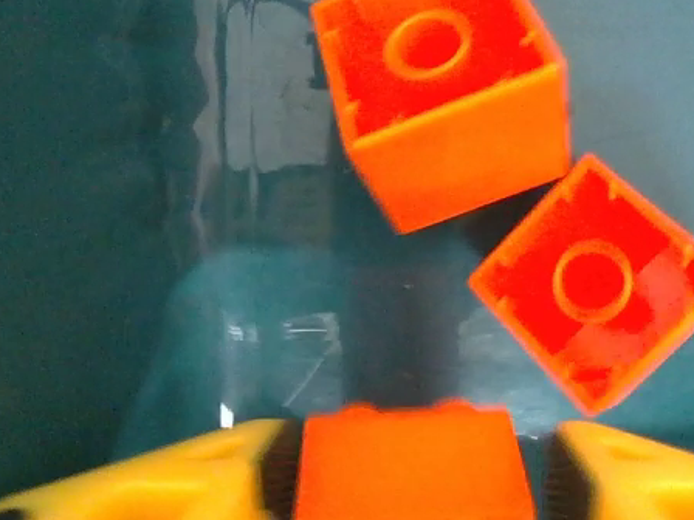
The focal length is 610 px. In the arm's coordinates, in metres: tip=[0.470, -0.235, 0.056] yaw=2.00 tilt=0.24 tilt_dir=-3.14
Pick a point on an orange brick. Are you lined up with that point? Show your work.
Orange brick: at (414, 502)
Spot straight below the gripper: (419, 449)
Gap right in the image ~ -0.003 m
Gap up in the image ~ 0.006 m, after correcting for the viewing angle (in raw pixels, the point is below the landing spot)
Image right, in the arm's axes = (cos(yaw), sin(yaw)) = (cos(2.00), sin(2.00)) = (-0.416, 0.909)
Image up, in the arm's axes = (-sin(yaw), cos(yaw)) = (-0.909, -0.416)
Move = gap right * image right + gap up * image up = -0.003 * (-0.416, 0.909) + 0.006 * (-0.909, -0.416) = (-0.004, -0.005) m
New position = tip + move = (0.470, -0.235) + (-0.004, -0.005) = (0.466, -0.240) m
Distance to move = sqrt((-0.004)**2 + (-0.005)**2) = 0.006 m
Lined up (within 0.02 m)? 0.006 < 0.02, so yes
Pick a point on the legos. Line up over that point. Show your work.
Legos: at (443, 82)
Spot straight below the gripper: (419, 449)
Gap right in the image ~ 0.005 m
Gap up in the image ~ 0.055 m
Image right, in the arm's axes = (cos(yaw), sin(yaw)) = (cos(2.00), sin(2.00)) = (-0.416, 0.909)
Image up, in the arm's axes = (-sin(yaw), cos(yaw)) = (-0.909, -0.416)
Move = gap right * image right + gap up * image up = 0.005 * (-0.416, 0.909) + 0.055 * (-0.909, -0.416) = (-0.052, -0.018) m
New position = tip + move = (0.470, -0.235) + (-0.052, -0.018) = (0.418, -0.253) m
Distance to move = sqrt((-0.052)**2 + (-0.018)**2) = 0.055 m
Lined up already (within 0.02 m)? 0.055 >= 0.02, so no
